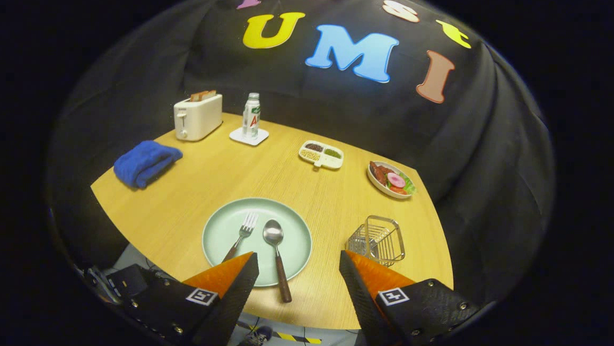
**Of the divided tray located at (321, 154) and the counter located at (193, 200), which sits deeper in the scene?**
divided tray

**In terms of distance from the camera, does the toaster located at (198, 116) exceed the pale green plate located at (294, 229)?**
yes

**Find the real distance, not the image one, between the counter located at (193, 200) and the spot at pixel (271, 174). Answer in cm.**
23

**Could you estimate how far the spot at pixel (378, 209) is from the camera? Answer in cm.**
44

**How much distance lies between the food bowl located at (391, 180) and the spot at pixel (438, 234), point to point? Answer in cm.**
28

